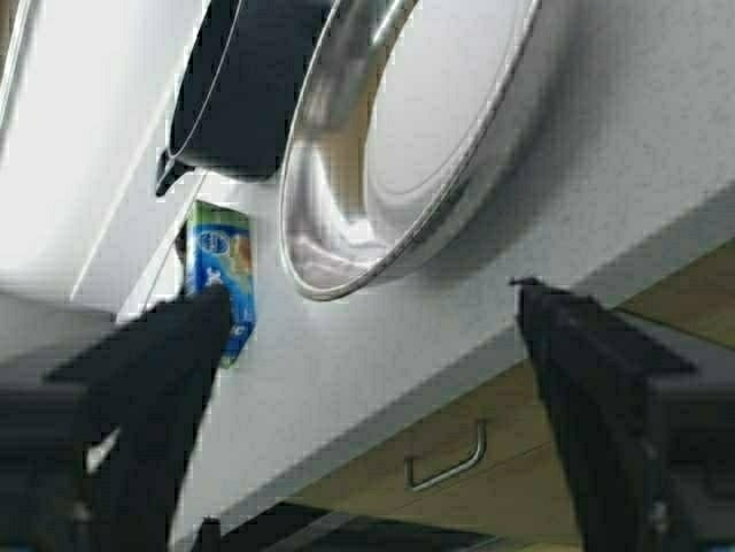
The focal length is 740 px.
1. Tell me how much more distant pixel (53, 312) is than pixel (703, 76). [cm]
116.0
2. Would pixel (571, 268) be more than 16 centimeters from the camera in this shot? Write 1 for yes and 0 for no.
1
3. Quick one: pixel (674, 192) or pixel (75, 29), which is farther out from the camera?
pixel (75, 29)
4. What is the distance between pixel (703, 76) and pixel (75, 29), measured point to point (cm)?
82.5
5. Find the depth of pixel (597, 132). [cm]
29.8
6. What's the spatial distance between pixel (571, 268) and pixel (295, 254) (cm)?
20.7
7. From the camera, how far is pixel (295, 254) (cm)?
45.1
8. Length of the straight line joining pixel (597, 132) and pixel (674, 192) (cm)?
5.3
